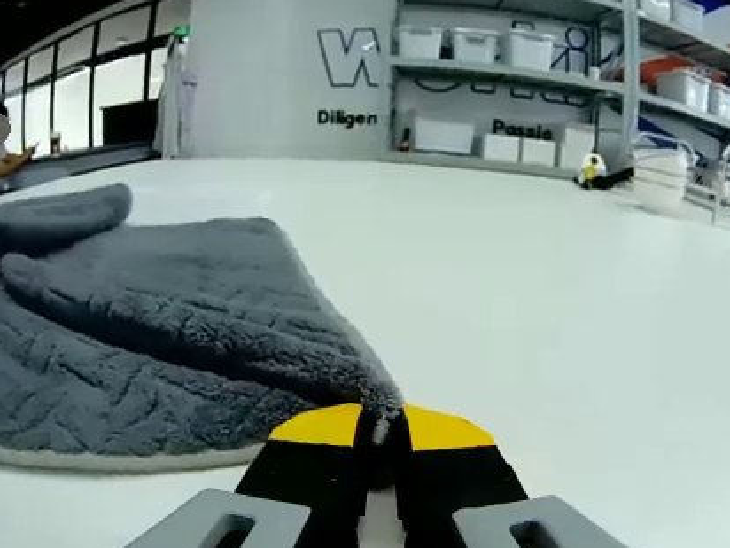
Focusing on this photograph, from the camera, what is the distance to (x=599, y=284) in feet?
0.789

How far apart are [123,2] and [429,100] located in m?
3.724

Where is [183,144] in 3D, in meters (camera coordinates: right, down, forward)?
(-1.378, -0.944, 2.470)

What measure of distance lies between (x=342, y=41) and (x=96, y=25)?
3.427 m

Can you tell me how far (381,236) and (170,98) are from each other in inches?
104.63

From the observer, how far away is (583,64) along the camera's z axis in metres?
2.084

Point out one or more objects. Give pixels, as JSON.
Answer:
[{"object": "towel", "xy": [124, 316]}]

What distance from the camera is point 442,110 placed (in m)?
2.400

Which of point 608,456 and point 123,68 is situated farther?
point 123,68

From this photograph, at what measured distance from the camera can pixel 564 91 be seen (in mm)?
2176

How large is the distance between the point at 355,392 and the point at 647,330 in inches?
6.99

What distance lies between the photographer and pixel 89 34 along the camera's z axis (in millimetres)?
2972

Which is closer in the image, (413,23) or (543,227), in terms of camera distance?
(543,227)

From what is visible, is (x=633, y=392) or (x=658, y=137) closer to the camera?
(x=633, y=392)

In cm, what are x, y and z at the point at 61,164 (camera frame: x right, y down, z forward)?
(-190.2, -62.1, 169.1)

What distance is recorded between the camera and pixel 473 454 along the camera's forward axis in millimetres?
82

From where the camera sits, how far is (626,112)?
1.609m

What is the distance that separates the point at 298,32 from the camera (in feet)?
7.691
